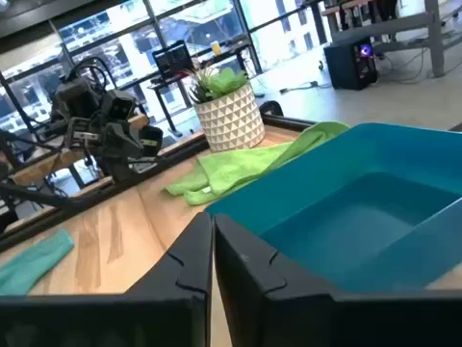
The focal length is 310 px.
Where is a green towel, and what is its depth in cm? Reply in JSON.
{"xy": [227, 169], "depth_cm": 57.5}
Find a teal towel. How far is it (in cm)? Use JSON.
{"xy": [12, 280], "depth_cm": 53.6}
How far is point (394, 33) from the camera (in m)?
3.06
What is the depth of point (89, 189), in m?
0.83
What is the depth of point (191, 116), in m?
4.64
